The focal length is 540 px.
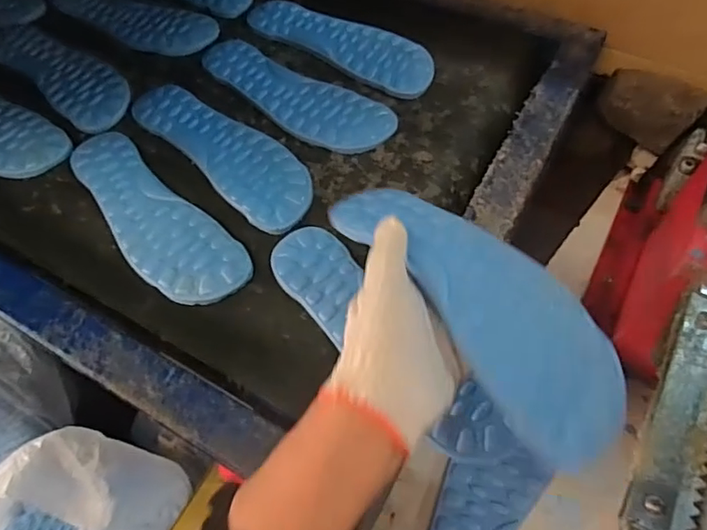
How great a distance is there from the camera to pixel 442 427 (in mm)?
395

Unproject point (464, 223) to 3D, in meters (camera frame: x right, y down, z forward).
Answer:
(0.078, -0.029, 0.382)

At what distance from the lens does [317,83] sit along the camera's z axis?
1.952ft

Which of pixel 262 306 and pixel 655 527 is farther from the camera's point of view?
pixel 262 306

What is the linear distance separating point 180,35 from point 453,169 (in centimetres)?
38.2

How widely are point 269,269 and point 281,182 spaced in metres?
0.093

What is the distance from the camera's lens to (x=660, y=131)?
1.978 ft

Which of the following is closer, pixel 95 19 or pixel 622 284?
pixel 622 284

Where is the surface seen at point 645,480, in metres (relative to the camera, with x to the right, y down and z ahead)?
(0.153, 0.112, 0.291)

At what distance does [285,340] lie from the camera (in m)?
0.450

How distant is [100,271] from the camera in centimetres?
49.1

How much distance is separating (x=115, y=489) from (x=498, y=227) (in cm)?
60.2

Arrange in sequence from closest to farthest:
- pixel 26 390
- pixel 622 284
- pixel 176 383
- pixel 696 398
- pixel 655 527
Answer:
pixel 655 527
pixel 696 398
pixel 176 383
pixel 622 284
pixel 26 390

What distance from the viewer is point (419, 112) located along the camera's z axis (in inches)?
22.57

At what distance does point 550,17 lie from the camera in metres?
0.630

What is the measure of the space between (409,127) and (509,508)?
1.209 ft

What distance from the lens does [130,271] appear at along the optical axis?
1.600 feet

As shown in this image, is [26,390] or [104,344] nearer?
[104,344]

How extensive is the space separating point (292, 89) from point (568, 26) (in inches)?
13.00

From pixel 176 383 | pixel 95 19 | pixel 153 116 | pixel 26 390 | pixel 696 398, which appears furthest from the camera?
pixel 26 390

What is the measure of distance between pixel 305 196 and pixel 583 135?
365mm

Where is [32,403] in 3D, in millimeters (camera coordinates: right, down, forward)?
(-463, 200, 788)

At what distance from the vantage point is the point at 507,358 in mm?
328
